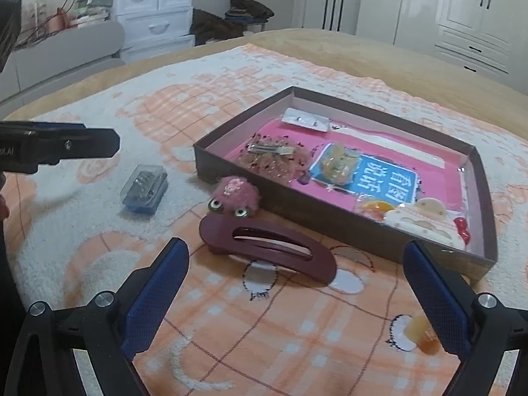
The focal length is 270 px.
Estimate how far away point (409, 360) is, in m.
0.136
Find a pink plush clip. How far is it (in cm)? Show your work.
Location: (235, 195)
Endpoints: (214, 191), (258, 201)
Size in pixels = √((258 - 214)² + (201 - 191)²) = 45 px
True size ≈ 3.9 cm
Depth = focal length · true size / size in pixels = 270 · 3.9 / 45 = 23.4 cm
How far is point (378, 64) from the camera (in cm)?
88.3
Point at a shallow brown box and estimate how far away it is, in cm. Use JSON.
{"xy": [378, 239], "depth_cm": 20.9}
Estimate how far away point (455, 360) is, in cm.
13.1
